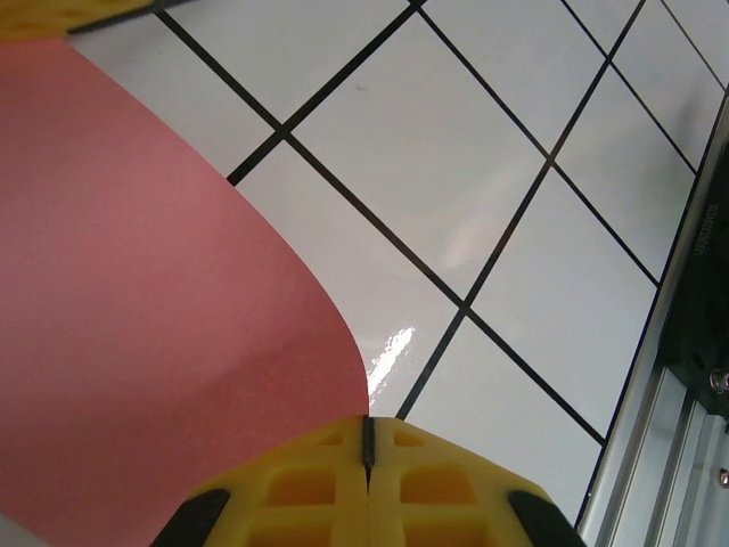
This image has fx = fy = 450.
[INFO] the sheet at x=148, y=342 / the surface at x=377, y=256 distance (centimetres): 8.5
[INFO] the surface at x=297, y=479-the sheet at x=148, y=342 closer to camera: surface at x=297, y=479
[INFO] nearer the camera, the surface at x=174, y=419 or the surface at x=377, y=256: surface at x=174, y=419
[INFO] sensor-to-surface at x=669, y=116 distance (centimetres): 29.3
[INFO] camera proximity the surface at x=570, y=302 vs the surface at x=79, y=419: surface at x=79, y=419
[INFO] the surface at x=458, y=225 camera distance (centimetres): 19.4
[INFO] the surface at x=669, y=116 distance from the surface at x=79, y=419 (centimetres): 35.7
